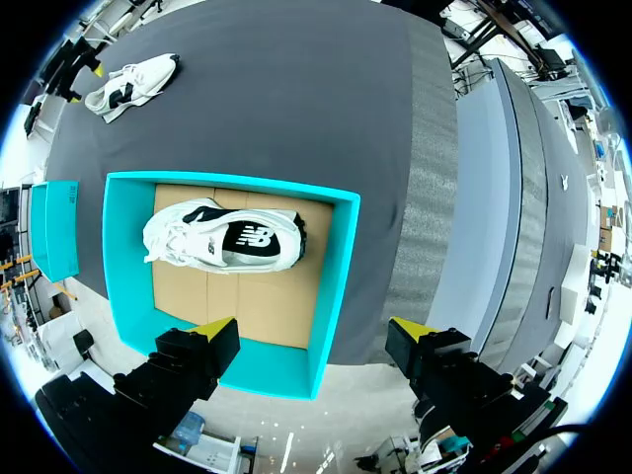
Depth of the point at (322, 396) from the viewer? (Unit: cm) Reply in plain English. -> I'd say 134.4 centimeters.
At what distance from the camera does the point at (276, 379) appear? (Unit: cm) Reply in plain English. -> 28.1 centimeters or so.
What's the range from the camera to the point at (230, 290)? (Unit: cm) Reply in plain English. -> Its depth is about 35.8 centimeters.
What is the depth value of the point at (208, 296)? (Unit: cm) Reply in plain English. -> Approximately 35.8 centimeters.
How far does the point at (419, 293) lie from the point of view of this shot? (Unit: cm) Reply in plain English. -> I'd say 38.5 centimeters.
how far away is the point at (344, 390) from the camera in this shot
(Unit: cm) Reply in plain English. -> The depth is 134.2 centimeters.
